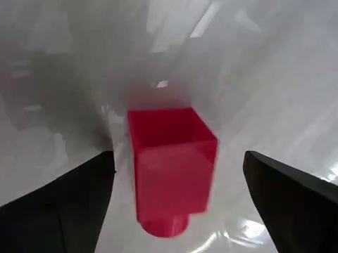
How far up or down in the gripper frame must the TCP shift to be aligned with the red block seen at column 169, row 165? Round it.
=> 1 cm up
